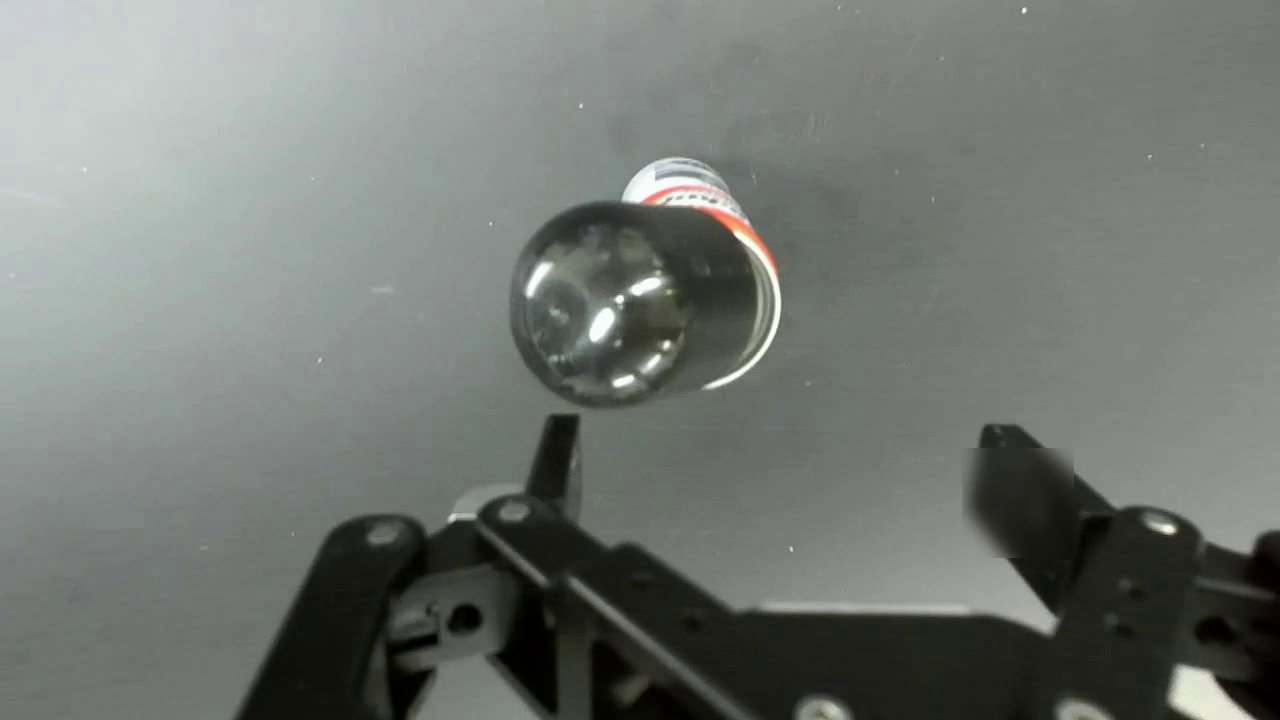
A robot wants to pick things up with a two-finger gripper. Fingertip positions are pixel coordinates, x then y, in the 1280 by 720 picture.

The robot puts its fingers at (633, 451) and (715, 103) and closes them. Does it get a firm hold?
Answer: Yes

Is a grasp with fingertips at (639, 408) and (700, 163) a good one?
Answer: Yes

